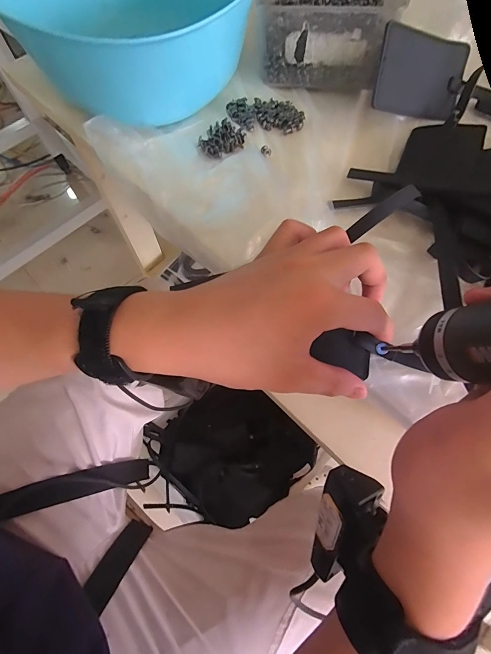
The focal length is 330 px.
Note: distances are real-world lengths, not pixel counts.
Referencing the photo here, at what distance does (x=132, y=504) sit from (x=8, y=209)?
1.250 metres

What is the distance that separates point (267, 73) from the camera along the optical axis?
1.113 feet

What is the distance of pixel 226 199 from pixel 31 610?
1.297 feet

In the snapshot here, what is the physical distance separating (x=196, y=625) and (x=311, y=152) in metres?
0.482

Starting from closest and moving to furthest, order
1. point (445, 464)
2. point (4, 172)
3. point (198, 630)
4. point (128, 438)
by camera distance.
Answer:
point (445, 464), point (198, 630), point (128, 438), point (4, 172)

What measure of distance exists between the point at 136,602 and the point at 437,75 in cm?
60.5

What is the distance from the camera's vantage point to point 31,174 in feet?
4.250

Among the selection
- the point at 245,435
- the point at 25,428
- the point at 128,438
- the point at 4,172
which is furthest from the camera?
the point at 4,172

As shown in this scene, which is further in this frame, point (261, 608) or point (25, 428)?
point (25, 428)

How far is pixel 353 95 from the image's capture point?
0.343 m

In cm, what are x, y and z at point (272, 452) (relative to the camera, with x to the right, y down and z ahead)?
(5.6, 26.3, 68.2)

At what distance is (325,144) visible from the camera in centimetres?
31.4

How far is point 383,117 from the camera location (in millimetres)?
329

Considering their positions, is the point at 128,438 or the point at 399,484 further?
the point at 128,438

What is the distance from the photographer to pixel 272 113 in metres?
0.327

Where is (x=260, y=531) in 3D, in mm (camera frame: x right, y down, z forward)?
(20, 264, 420)

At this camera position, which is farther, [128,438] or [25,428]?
[128,438]

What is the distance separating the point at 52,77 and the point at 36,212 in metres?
1.153

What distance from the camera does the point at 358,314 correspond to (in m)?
0.193

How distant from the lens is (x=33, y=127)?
116.3 cm

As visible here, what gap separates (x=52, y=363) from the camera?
0.212 metres

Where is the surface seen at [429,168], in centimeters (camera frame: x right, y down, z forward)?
(16.0, -13.8, 28.9)

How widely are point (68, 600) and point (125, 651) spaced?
0.248 ft
